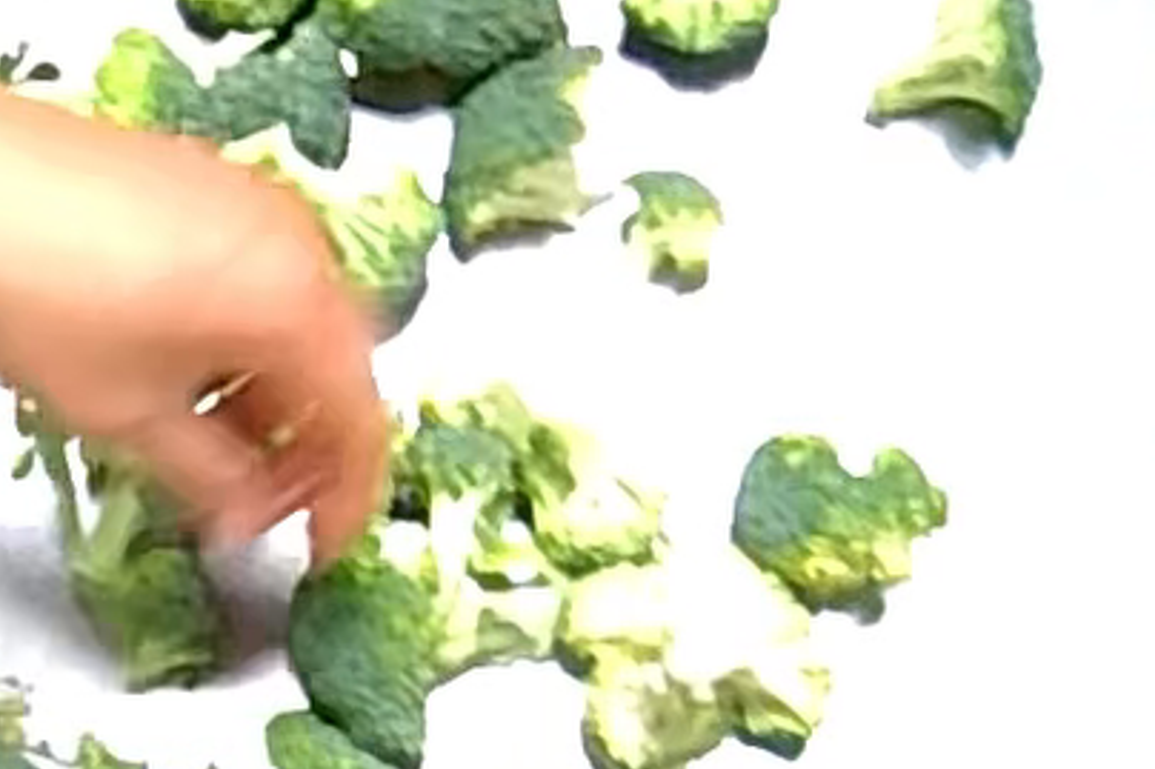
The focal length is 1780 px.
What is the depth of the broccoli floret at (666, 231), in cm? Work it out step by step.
Edge pixels: (676, 171), (676, 291)
Real size ≈ 3.7 cm
Size in pixels = 291 - 171 = 120 px
Distance = focal length · real size / size in pixels = 1780 · 3.7 / 120 = 54.9 cm
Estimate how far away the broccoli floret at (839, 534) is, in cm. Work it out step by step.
Edge pixels: (732, 520), (947, 520)
Real size ≈ 6.2 cm
Size in pixels = 947 - 732 = 215 px
Distance = focal length · real size / size in pixels = 1780 · 6.2 / 215 = 51.3 cm
